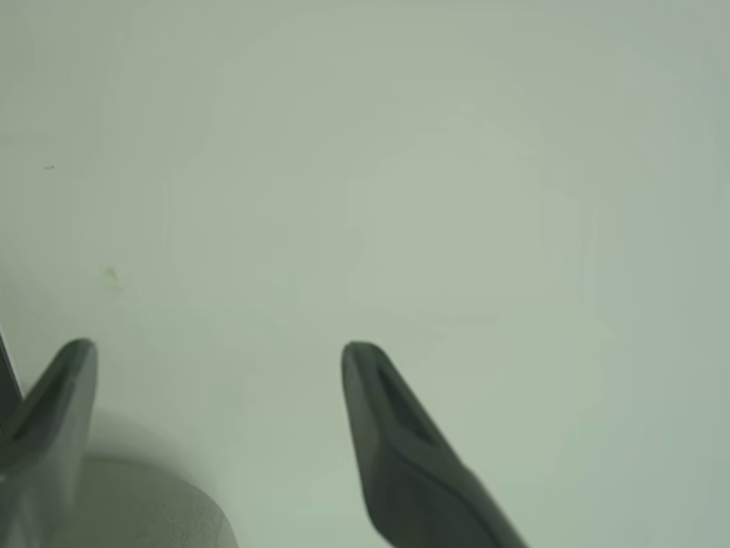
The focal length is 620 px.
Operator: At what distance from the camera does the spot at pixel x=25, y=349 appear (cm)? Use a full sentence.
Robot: The camera is separated from the spot at pixel x=25, y=349 by 66 cm.
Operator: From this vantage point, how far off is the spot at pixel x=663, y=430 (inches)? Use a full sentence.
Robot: From where the picture was taken, the spot at pixel x=663, y=430 is about 28 in away.
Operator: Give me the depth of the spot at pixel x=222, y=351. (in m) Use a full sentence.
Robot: Measured from the camera, the spot at pixel x=222, y=351 is 0.66 m away.
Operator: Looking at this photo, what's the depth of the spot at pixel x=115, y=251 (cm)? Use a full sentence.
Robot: The spot at pixel x=115, y=251 sits 59 cm from the camera.
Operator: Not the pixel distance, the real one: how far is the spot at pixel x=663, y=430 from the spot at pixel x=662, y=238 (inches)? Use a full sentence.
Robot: The real-world distance between the spot at pixel x=663, y=430 and the spot at pixel x=662, y=238 is approximately 9 in.
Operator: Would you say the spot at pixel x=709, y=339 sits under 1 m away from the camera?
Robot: yes
